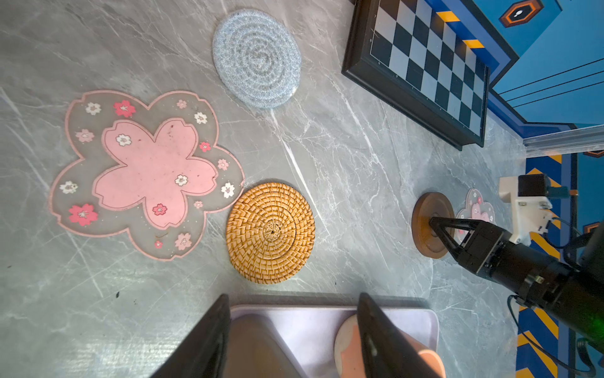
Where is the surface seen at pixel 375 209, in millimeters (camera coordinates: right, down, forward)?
(125, 34, 324)

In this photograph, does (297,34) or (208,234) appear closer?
(208,234)

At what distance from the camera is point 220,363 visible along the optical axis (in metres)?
0.081

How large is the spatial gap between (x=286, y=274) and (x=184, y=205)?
0.133 m

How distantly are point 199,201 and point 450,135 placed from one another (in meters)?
0.447

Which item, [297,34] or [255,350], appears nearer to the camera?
[255,350]

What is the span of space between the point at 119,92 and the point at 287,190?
183 mm

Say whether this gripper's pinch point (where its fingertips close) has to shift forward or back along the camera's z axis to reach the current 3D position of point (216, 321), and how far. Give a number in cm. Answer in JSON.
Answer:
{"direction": "back", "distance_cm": 1.7}

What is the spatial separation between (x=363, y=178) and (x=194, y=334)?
286 millimetres

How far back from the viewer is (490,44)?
384mm

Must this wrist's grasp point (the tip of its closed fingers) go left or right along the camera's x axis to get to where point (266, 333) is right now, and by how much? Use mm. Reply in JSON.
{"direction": "left", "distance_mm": 26}

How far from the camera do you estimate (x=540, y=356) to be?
1.704 feet

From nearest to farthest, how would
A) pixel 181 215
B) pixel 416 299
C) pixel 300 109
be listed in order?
pixel 181 215 < pixel 300 109 < pixel 416 299

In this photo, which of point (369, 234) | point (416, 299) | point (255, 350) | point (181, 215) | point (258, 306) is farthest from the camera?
point (416, 299)

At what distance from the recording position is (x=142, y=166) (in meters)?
0.196

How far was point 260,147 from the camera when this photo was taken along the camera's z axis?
0.814 feet

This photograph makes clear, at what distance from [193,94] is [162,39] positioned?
0.179ft

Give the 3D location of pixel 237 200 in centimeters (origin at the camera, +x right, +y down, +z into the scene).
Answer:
(-6.4, 1.6, 23.4)

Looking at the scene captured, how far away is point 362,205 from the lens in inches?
12.31

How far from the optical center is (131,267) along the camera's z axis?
19.2cm

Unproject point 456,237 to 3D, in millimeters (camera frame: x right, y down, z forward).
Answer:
(279, 83, 363)

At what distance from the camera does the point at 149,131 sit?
0.200 meters

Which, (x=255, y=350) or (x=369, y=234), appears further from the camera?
(x=369, y=234)

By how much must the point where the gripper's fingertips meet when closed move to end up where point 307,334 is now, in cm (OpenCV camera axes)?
(1.8, 12.3, 17.0)

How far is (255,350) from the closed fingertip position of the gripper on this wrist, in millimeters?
120

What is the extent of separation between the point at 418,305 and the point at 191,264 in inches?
14.54

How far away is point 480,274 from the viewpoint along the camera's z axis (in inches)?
10.93
